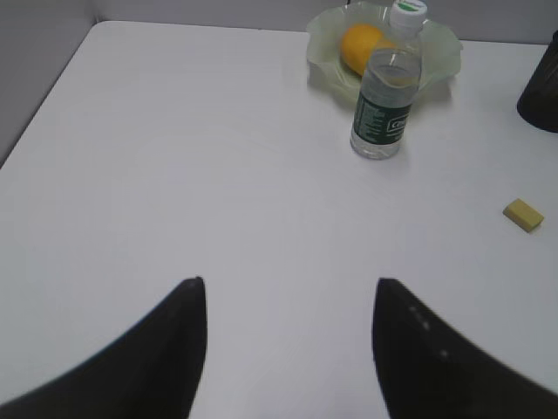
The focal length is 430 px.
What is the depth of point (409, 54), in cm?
42.1
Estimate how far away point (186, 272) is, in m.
0.395
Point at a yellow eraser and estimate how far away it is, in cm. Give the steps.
Position in the image: (518, 211)
Edges: (516, 224), (529, 206)
Size in the image = √((529 − 516)² + (224 − 206)²) = 22 px
Real size ≈ 2.2 cm
Depth = focal length × real size / size in the image = 430 × 2.2 / 22 = 43.0 cm
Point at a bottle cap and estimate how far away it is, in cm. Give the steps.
Position in the image: (407, 15)
Edges: (390, 16), (425, 16)
Size in the image = 425 − 390 = 35 px
Real size ≈ 3.0 cm
Depth = focal length × real size / size in the image = 430 × 3.0 / 35 = 36.9 cm
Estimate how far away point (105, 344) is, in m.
0.348
